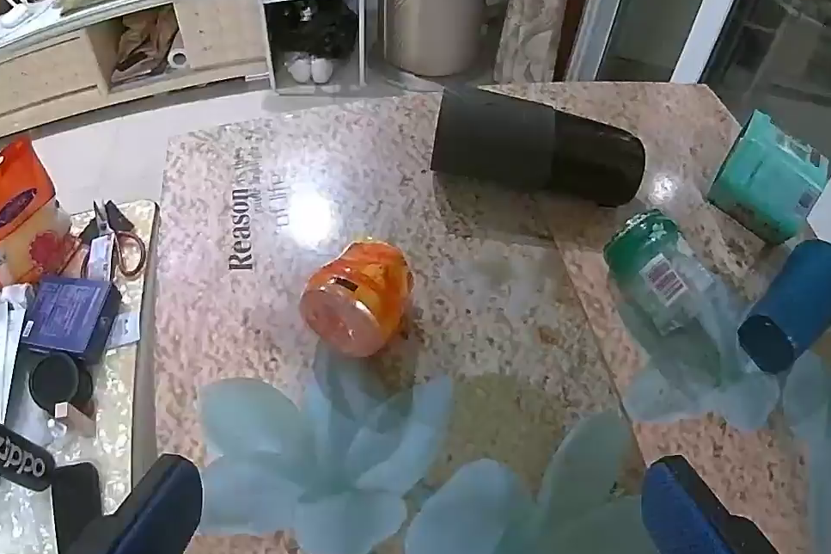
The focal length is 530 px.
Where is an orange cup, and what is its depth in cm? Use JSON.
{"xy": [358, 298], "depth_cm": 31.6}
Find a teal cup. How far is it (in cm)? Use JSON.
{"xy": [771, 177], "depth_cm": 39.1}
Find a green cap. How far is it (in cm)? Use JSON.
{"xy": [643, 236], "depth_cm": 36.4}
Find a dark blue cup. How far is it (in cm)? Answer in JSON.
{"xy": [798, 306], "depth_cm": 34.6}
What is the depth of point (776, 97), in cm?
184.8
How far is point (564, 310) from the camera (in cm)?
39.7
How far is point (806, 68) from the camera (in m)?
1.81
